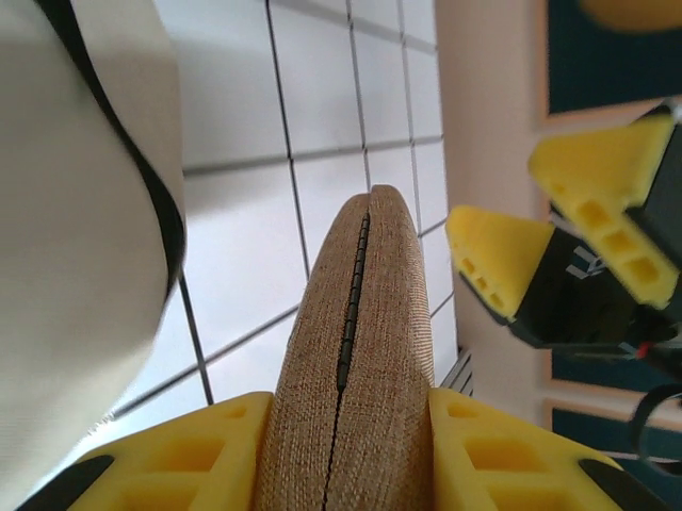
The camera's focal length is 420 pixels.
- Say which is nearer to the lens: pixel x=392, y=260 or pixel x=593, y=457. Return JSON.
- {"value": "pixel x=593, y=457"}
- Say which is nearer to the lens: the tan woven pouch seen at x=357, y=341 or pixel x=457, y=220. Return JSON.
- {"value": "tan woven pouch seen at x=357, y=341"}
- Say which is nearer to the lens: pixel x=366, y=265 or pixel x=510, y=70. Return JSON.
- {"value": "pixel x=366, y=265"}
- Say which is nearer to the lens: pixel x=62, y=217 or pixel x=556, y=260. Return JSON.
- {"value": "pixel x=62, y=217"}
- Distance, the tan woven pouch seen at x=357, y=341 to pixel x=366, y=265, in cm? Return JSON.
- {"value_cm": 2.2}
- If I drew a straight line from pixel x=510, y=70 to pixel x=392, y=260, how long would it be, in cm? Return JSON.
- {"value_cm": 49.7}
